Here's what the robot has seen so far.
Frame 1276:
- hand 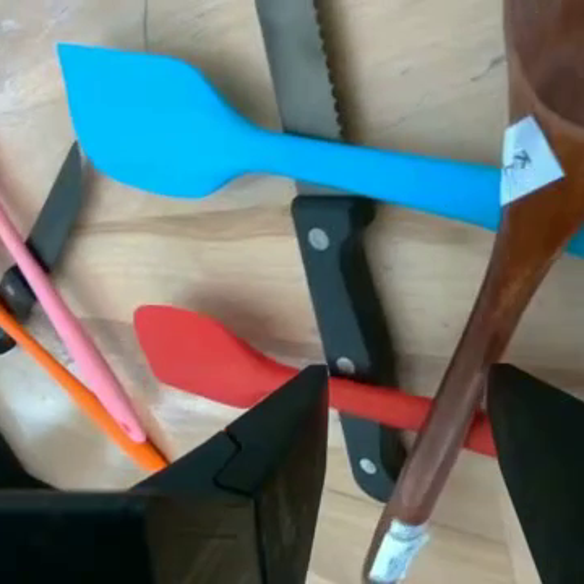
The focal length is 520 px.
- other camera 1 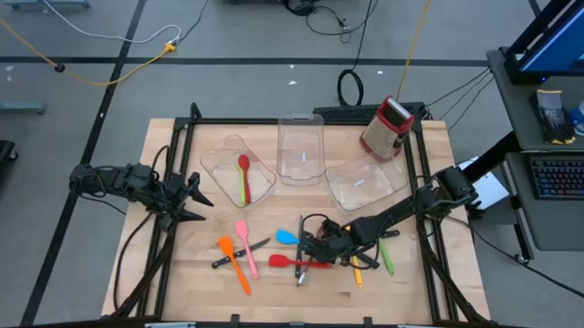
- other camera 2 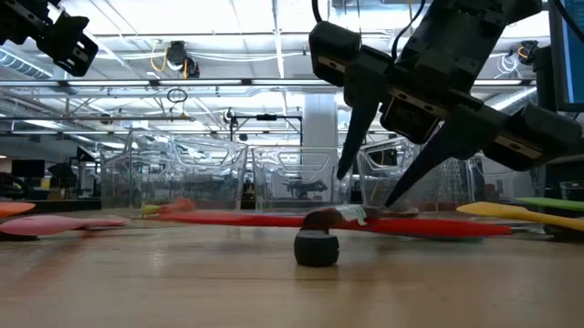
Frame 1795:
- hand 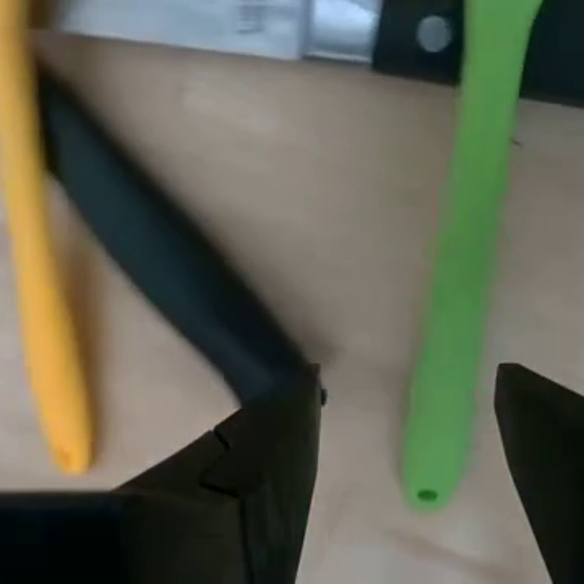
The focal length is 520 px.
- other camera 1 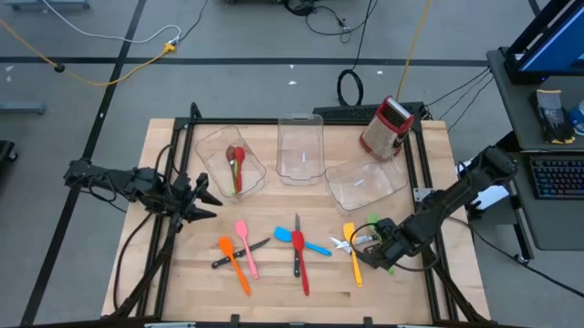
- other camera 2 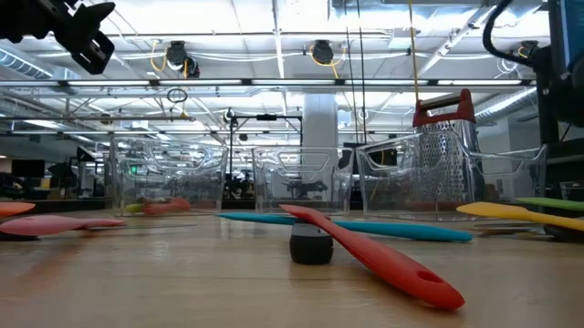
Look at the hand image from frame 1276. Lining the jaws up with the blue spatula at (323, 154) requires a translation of 18mm to the left and 43mm up.
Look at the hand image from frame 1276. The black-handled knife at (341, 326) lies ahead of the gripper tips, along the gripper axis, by 36mm.
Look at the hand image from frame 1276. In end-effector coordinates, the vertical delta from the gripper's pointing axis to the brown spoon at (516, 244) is 31mm up.
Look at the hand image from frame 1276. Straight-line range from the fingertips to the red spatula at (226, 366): 84mm.
